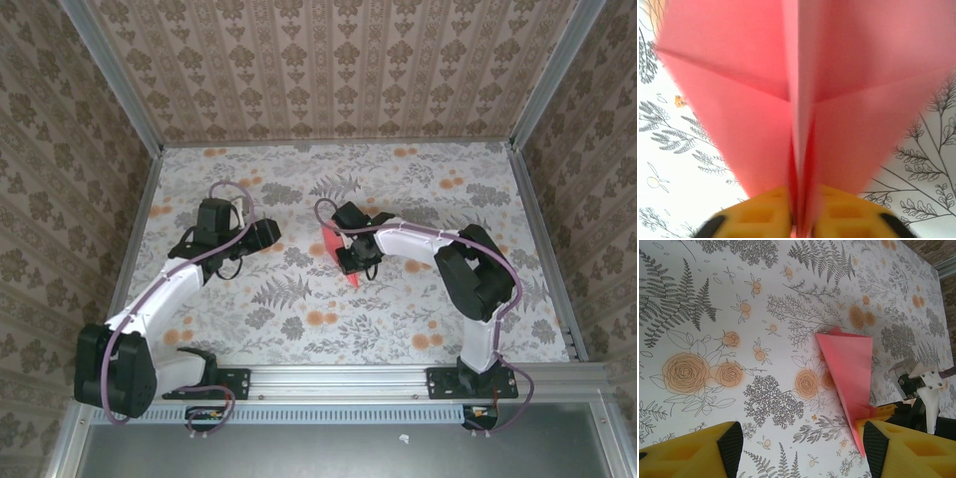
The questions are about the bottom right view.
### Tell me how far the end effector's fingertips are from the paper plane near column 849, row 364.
It measures 203 millimeters.

